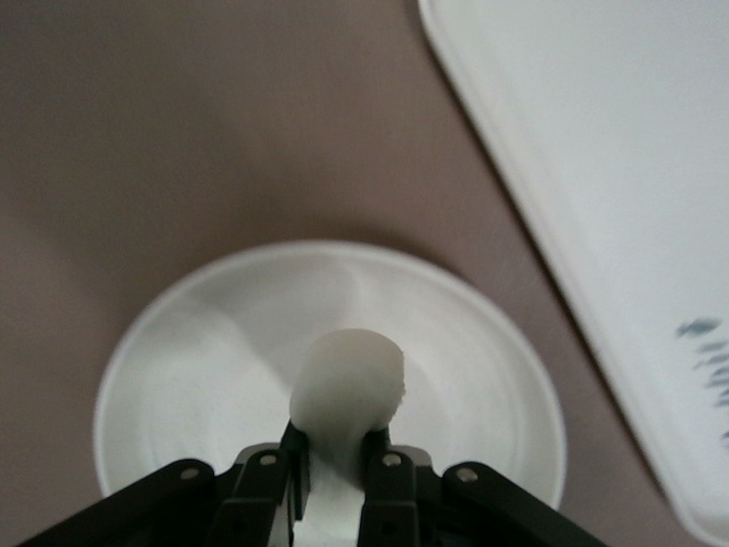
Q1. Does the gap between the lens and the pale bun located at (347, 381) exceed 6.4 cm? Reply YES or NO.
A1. YES

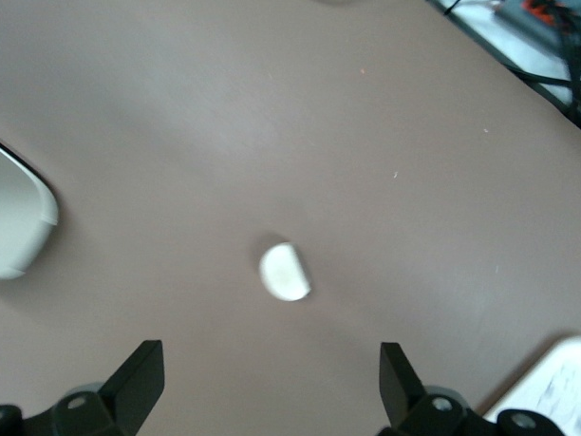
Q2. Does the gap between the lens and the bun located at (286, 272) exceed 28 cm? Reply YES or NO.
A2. YES

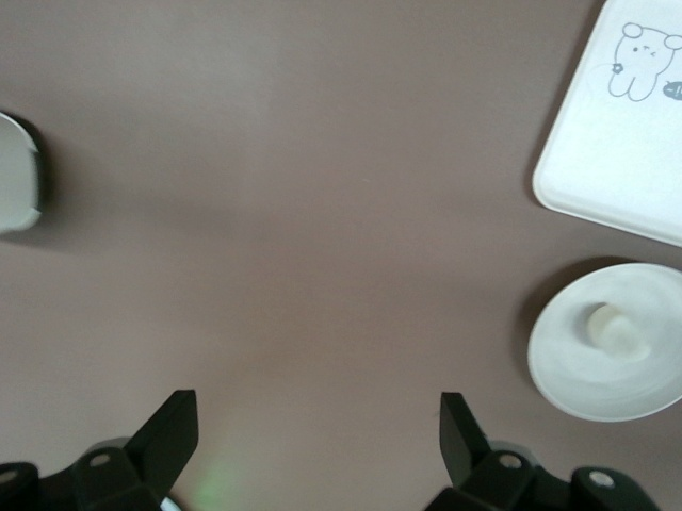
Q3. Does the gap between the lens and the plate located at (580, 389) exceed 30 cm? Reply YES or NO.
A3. YES

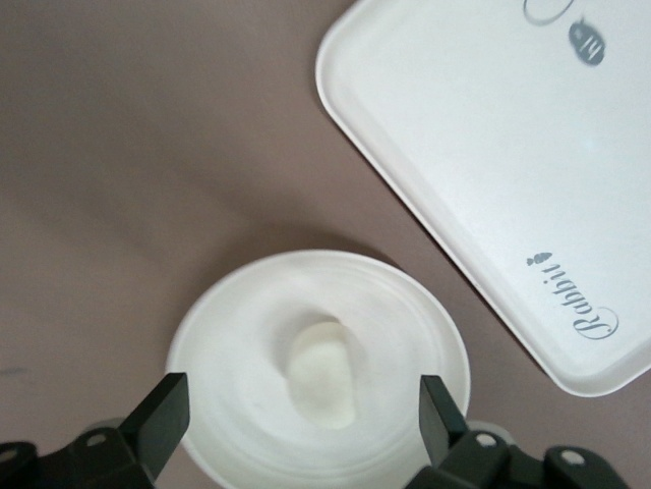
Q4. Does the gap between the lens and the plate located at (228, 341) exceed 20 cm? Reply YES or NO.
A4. YES

